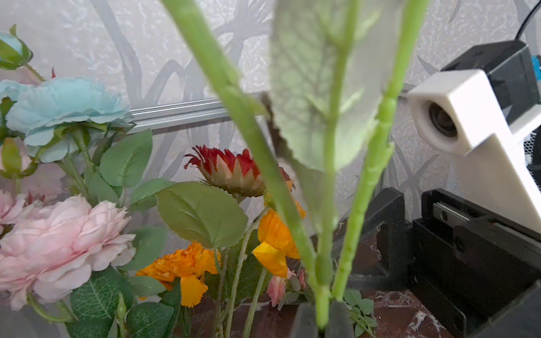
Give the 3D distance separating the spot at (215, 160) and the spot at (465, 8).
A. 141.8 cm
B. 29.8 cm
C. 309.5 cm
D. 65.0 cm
D. 65.0 cm
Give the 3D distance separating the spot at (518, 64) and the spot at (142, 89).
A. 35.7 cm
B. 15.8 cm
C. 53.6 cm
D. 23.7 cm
C. 53.6 cm
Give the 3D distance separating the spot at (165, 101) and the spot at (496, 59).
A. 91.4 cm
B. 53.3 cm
B. 53.3 cm
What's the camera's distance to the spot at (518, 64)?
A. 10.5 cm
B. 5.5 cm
A. 10.5 cm
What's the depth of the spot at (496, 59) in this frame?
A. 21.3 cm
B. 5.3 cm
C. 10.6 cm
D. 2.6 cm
C. 10.6 cm
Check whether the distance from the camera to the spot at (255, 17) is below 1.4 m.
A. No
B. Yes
B. Yes
